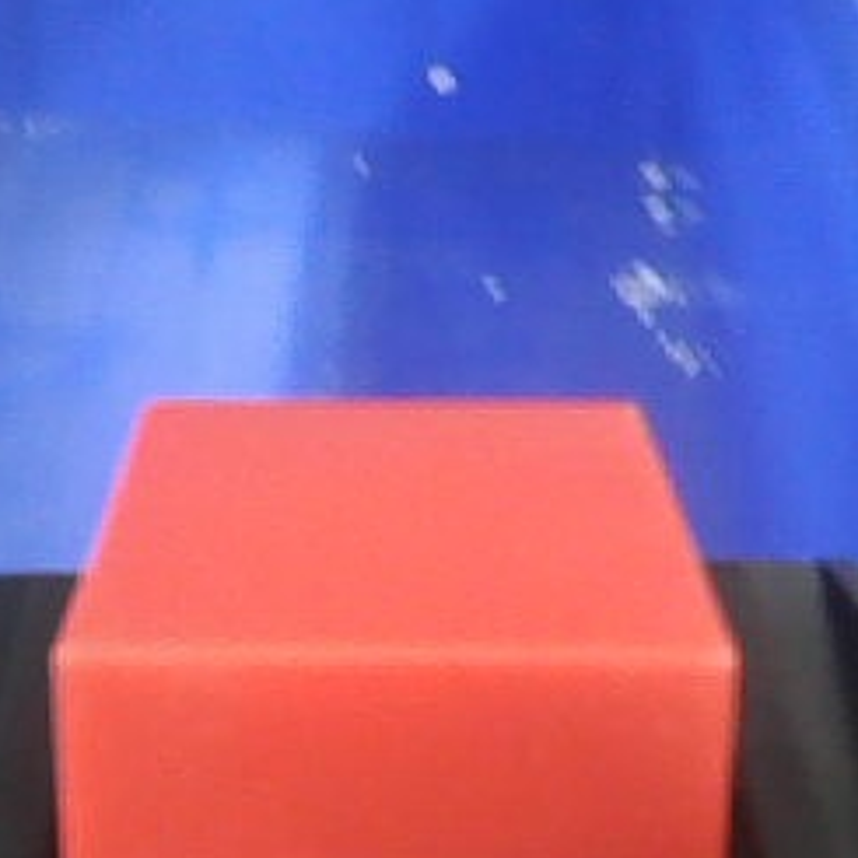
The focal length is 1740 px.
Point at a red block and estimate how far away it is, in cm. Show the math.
Pixel: (400, 660)
Edges: (61, 758), (730, 758)
Size in pixels = 730 - 61 = 669 px
Physical size ≈ 3.2 cm
Distance = focal length × physical size / size in pixels = 1740 × 3.2 / 669 = 8.3 cm
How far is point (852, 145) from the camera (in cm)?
35.4
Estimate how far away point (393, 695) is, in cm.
8.1
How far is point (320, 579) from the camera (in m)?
0.087
